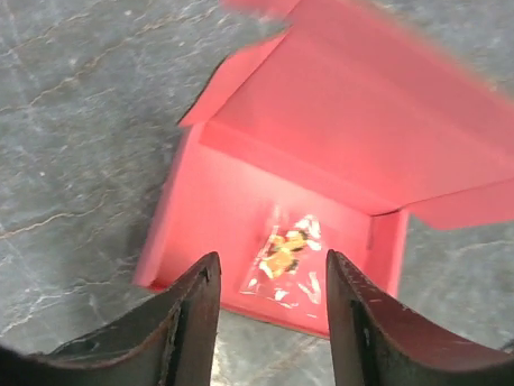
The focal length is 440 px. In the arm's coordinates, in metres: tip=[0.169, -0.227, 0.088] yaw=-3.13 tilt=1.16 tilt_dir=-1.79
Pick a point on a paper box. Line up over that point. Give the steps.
Paper box: at (340, 120)
Going straight down, the gripper lands at: (202, 280)
Error right in the image ~ 0.028 m
Error up in the image ~ 0.058 m
Image right, in the arm's axes = (cos(yaw), sin(yaw)) = (cos(-3.13), sin(-3.13)) = (-1.000, -0.012)
Image up, in the arm's axes = (-sin(yaw), cos(yaw)) = (0.012, -1.000)
Move = error right * image right + error up * image up = 0.028 * (-1.000, -0.012) + 0.058 * (0.012, -1.000) = (-0.027, -0.058) m
New position = tip + move = (0.169, -0.227) + (-0.027, -0.058) = (0.142, -0.285) m
Length of the move = sqrt((-0.027)**2 + (-0.058)**2) = 0.064 m
Lined up already (within 0.02 m)? 0.064 >= 0.02, so no
